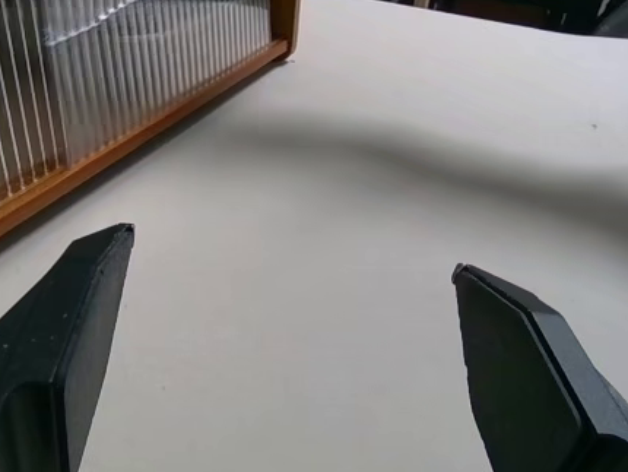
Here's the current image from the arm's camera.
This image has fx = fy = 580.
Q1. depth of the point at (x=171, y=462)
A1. 19.4 cm.

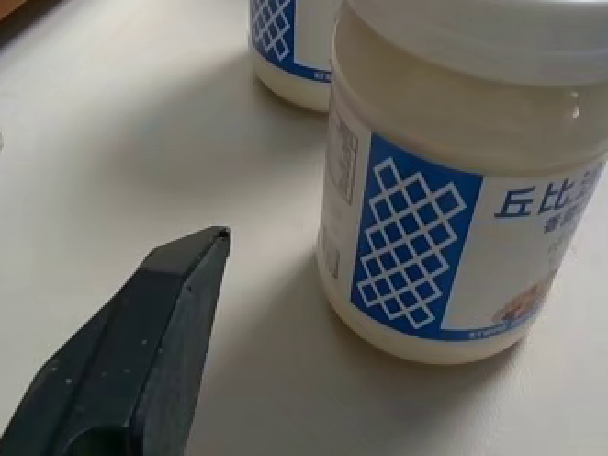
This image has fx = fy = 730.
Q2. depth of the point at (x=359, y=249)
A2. 15.6 cm.

